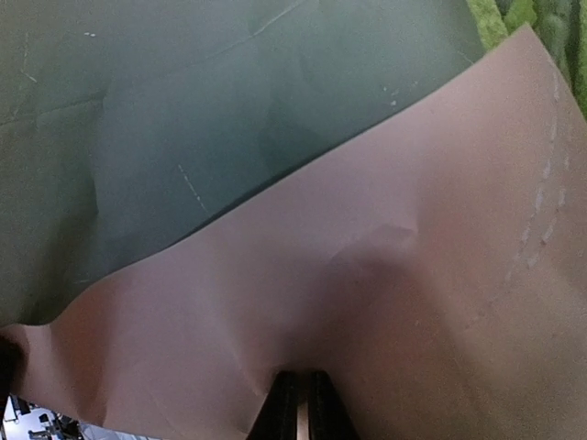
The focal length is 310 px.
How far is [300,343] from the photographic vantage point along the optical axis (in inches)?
3.67

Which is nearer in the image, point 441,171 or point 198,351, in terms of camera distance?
point 441,171

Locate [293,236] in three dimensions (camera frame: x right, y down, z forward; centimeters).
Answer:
(-0.1, 0.6, 9.5)

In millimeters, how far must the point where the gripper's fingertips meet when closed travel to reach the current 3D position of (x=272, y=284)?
35

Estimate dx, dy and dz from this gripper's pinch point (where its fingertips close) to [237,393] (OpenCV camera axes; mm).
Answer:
(-25, 11, 11)

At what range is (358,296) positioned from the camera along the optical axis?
86 millimetres

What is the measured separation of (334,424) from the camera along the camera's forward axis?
6.1cm

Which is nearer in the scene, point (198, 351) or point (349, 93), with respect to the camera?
point (349, 93)

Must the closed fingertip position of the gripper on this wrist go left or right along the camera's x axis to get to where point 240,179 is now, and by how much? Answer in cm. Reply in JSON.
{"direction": "left", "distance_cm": 2.2}

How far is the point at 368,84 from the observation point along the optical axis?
0.279 ft

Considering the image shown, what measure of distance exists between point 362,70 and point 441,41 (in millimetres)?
26

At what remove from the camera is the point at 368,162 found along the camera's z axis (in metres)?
0.086

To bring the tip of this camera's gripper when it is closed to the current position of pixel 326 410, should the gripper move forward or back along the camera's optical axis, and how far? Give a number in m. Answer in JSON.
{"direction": "back", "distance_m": 0.024}

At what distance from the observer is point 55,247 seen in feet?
0.400

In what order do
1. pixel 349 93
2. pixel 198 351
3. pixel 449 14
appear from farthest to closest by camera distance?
pixel 198 351
pixel 349 93
pixel 449 14

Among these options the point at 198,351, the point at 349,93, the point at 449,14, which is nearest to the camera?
the point at 449,14

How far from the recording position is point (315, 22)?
9.0cm

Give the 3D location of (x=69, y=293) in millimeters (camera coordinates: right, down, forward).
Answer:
(-118, 39, 128)

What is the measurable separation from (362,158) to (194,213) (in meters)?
0.063

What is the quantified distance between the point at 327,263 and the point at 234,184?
4.3 cm

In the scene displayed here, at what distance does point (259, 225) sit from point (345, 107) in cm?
4.6

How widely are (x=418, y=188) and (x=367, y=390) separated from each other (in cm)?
6.0

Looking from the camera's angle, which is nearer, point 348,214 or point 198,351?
point 348,214

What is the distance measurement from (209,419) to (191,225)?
80mm

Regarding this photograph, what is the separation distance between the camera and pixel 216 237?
10.7 centimetres

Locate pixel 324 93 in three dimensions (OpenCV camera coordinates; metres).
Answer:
(0.008, -0.039, 0.093)

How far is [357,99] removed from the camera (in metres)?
0.087
